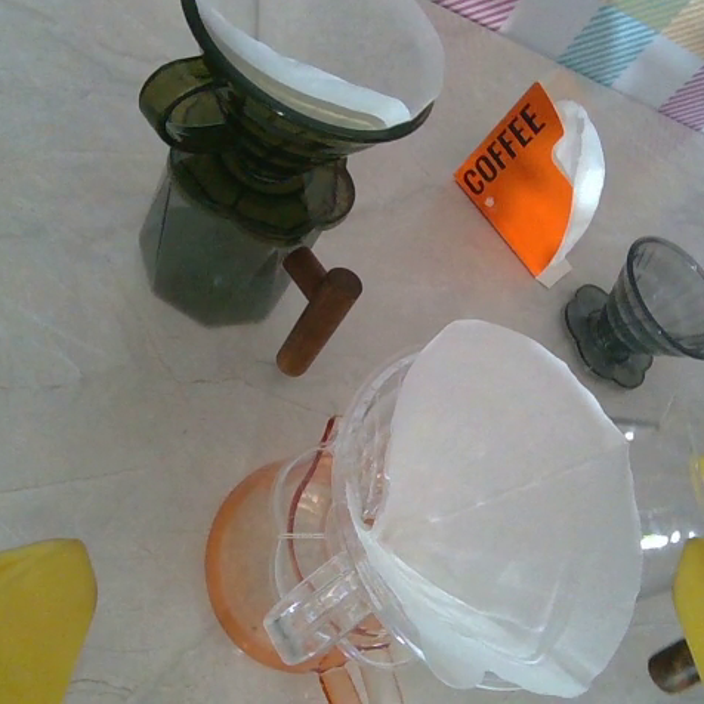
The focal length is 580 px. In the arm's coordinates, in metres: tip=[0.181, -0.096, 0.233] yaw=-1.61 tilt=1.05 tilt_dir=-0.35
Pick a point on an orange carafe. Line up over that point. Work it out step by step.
Orange carafe: pixel (244, 558)
Going straight down, the gripper lands at: (155, 641)
Offset right in the picture: about 0.037 m
Offset up in the picture: about 0.039 m
Picture right, in the arm's axes = (cos(yaw), sin(yaw)) = (cos(-1.61), sin(-1.61)) = (-0.039, -0.999)
Picture up, in the arm's axes = (-sin(yaw), cos(yaw)) = (0.999, -0.039)
Move = offset right * picture right + offset up * picture up = 0.037 * (-0.039, -0.999) + 0.039 * (0.999, -0.039) = (0.038, -0.038) m
New position = tip + move = (0.181, -0.096) + (0.038, -0.038) = (0.219, -0.134) m
Length of the move = sqrt(0.038^2 + (-0.038)^2) = 0.054 m
Lined up before the move (within 0.02 m)? 0.054 >= 0.02, so no
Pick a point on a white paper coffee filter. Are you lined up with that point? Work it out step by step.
White paper coffee filter: pixel (505, 484)
Going straight down, the gripper lands at: (155, 641)
Offset right in the picture: about 0.063 m
Offset up in the picture: about 0.033 m
Picture right, in the arm's axes = (cos(yaw), sin(yaw)) = (cos(-1.61), sin(-1.61)) = (-0.039, -0.999)
Picture up, in the arm's axes = (-sin(yaw), cos(yaw)) = (0.999, -0.039)
Move = offset right * picture right + offset up * picture up = 0.063 * (-0.039, -0.999) + 0.033 * (0.999, -0.039) = (0.031, -0.064) m
New position = tip + move = (0.181, -0.096) + (0.031, -0.064) = (0.212, -0.160) m
Length of the move = sqrt(0.031^2 + (-0.064)^2) = 0.071 m
Lined up (within 0.02 m)? 0.071 >= 0.02, so no
